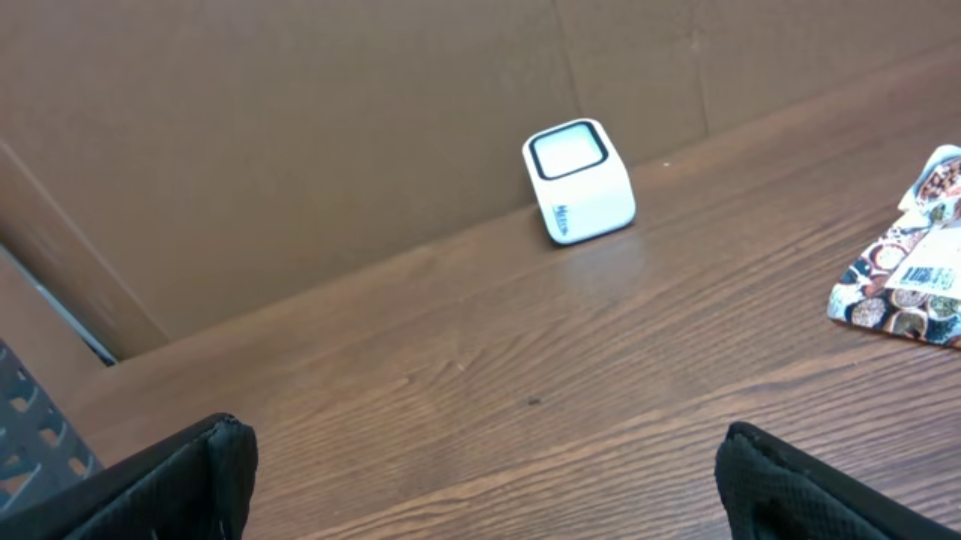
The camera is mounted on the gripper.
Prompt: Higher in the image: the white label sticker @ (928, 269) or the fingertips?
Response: The white label sticker @ (928, 269)

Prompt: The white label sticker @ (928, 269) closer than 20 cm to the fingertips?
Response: No

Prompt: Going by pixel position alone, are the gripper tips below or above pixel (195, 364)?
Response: Below

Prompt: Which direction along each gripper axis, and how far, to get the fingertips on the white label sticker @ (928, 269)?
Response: 25.5 cm right, 4.8 cm down, 17.8 cm forward

